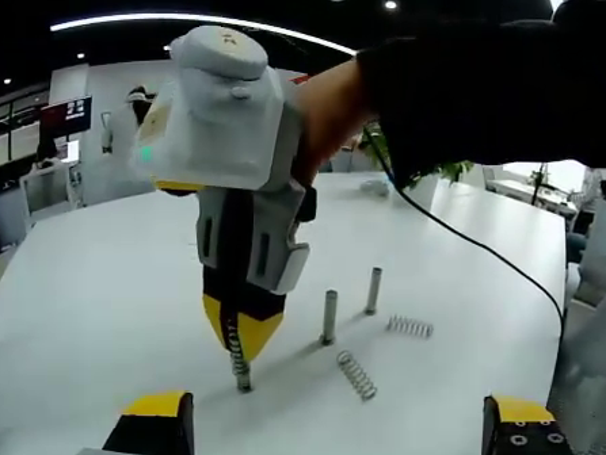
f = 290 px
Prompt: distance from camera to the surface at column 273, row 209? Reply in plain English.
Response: Somewhere near 0.158 m.

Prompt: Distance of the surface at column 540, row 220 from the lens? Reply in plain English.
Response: 1.020 m.

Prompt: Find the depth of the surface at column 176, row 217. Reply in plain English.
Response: The depth is 0.676 m.

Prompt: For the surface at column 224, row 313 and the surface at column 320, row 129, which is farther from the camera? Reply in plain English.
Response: The surface at column 224, row 313 sits farther back.

